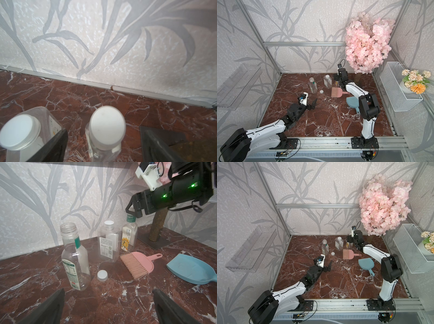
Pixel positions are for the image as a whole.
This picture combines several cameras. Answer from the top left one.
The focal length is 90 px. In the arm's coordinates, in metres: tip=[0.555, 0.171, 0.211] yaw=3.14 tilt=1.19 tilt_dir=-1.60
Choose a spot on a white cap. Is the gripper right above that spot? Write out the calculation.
White cap: at (17, 130)
Going straight down, the gripper lands at: (105, 133)
Gap right in the picture: about -0.115 m
Gap up in the picture: about 0.010 m
Picture right, in the arm's axes = (cos(yaw), sin(yaw)) = (cos(3.14), sin(3.14)) = (-1.000, 0.002)
Picture up, in the arm's axes = (-sin(yaw), cos(yaw)) = (-0.002, -1.000)
Move = gap right * picture right + gap up * picture up = -0.115 * (-1.000, 0.002) + 0.010 * (-0.002, -1.000) = (0.115, -0.010) m
Target = tip + move = (0.555, 0.171) + (0.115, -0.010) = (0.670, 0.161) m
Length of the move = sqrt(0.115^2 + (-0.010)^2) = 0.115 m
Lined up (within 0.02 m)? 0.115 >= 0.02, so no
